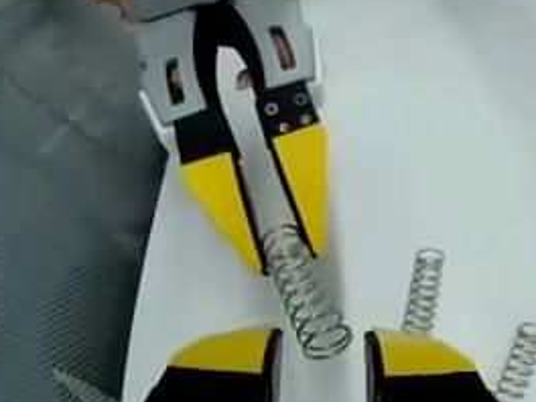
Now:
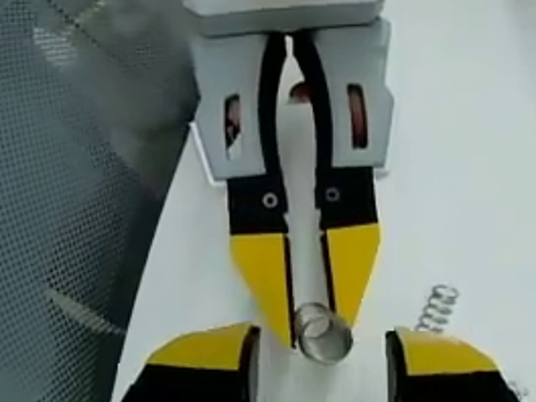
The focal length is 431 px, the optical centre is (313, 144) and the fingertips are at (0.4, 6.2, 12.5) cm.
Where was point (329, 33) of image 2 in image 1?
out of view
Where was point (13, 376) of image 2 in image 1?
out of view
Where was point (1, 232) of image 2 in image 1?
out of view
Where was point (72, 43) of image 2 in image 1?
[45, 124]
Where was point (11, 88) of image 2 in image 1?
out of view
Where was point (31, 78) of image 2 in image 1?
[11, 150]
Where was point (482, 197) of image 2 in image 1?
[445, 169]
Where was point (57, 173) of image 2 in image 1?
[42, 242]
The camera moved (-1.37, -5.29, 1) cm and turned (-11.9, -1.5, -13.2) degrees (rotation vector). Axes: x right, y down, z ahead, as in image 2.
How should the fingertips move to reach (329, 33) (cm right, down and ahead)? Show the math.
Match in image 1: out of view, so can't triangulate
Depth ≈ 17.1 cm
Right of the camera = (x - centre x) × depth / focal length = (329 - 313) × 17.1 / 431 = 0.6 cm
Down from the camera = (y - centre y) × depth / focal length = (33 - 144) × 17.1 / 431 = -4.4 cm
Offset = (right, down, depth) - fingertips = (0.6, -4.4, 17.1) - (0.4, 6.2, 12.5) = (0.2, -10.6, 4.6) cm
Is that point where the fingertips would close? no
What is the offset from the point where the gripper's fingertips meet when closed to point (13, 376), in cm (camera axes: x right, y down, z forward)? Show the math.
Match in image 1: out of view, so can't triangulate
Depth ≈ 17.3 cm
Right of the camera ≈ -17.0 cm
Down from the camera ≈ 13.1 cm
Offset = (right, down, depth) - fingertips = (-17.0, 13.1, 17.3) - (0.4, 6.2, 12.5) = (-17.4, 6.9, 4.8) cm
Is that point where the fingertips would close? no
